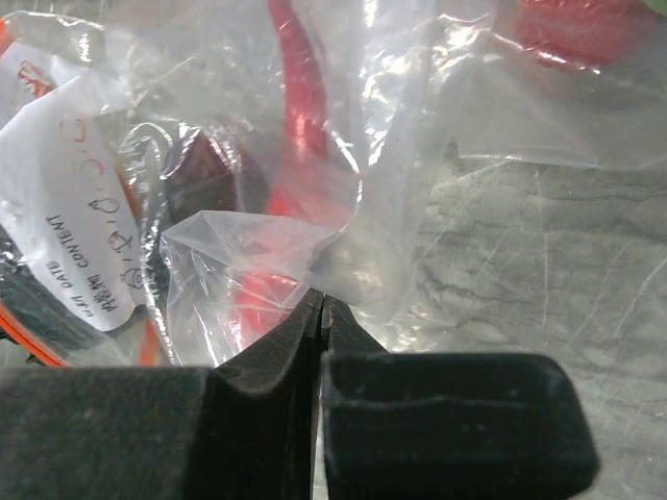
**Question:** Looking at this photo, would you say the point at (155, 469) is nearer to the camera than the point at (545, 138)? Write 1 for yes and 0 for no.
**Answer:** 1

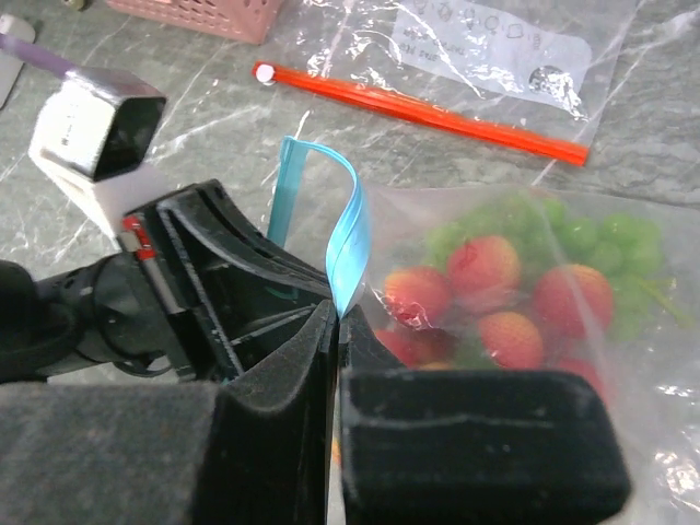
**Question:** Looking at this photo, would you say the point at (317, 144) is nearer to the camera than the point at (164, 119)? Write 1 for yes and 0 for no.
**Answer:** 1

